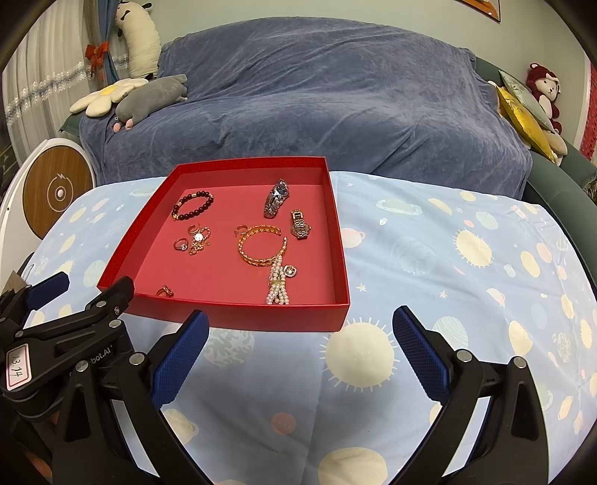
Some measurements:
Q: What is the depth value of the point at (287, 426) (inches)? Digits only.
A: 5
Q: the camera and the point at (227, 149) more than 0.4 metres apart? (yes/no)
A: Yes
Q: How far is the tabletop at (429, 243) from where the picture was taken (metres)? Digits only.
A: 0.26
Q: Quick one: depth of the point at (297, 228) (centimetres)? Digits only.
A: 27
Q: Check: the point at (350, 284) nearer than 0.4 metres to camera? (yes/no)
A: Yes
